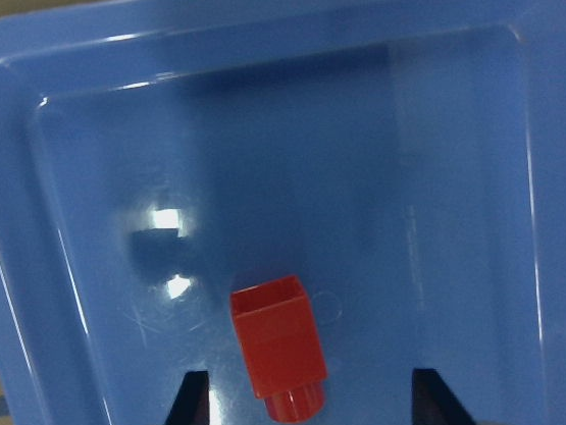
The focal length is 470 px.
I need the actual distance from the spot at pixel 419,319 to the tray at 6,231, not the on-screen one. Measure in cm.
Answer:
Looks like 18.9 cm.
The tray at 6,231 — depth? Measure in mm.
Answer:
Depth: 185 mm.
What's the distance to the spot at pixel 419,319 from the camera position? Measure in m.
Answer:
Around 0.234 m.
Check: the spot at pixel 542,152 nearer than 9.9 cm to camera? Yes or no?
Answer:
no
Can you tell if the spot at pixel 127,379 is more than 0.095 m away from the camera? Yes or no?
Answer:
yes
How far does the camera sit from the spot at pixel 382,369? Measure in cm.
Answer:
Looks like 23.8 cm.
